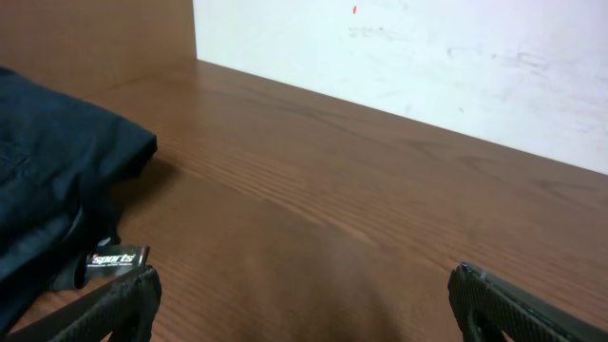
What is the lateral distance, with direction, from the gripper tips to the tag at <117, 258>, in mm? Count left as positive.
168
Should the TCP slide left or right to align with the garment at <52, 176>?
left
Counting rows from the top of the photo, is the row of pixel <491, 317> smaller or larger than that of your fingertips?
larger
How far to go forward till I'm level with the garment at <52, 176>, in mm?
139
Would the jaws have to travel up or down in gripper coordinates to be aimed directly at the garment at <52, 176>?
down
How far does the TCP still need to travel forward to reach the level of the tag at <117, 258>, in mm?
139
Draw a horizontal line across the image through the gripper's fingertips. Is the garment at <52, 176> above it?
yes
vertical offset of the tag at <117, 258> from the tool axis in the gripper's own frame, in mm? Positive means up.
-117
